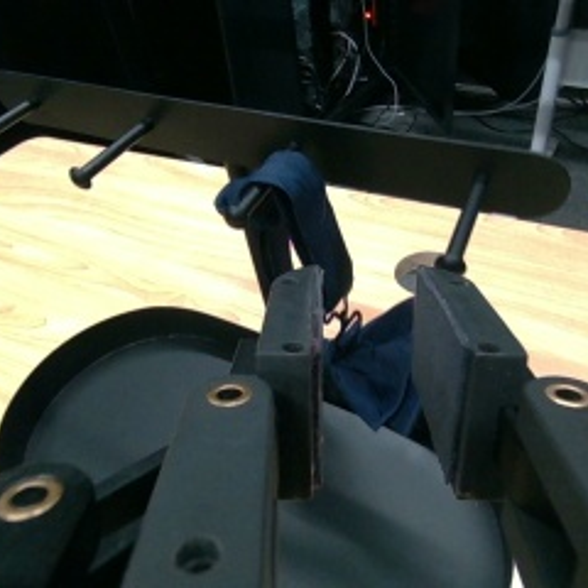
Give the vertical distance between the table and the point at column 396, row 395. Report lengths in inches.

4.2

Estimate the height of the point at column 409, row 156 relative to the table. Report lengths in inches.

7.2

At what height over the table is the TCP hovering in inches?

7.4

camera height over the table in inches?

10.7

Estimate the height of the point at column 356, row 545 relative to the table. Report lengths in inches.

0.0

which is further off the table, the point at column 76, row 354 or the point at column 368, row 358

point at column 368, row 358

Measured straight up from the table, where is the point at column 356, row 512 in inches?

0.0

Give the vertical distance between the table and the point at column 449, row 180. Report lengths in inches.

6.9

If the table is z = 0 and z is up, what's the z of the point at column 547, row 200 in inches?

6.8

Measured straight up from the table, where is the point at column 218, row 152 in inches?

6.9

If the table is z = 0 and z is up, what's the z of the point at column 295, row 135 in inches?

7.3

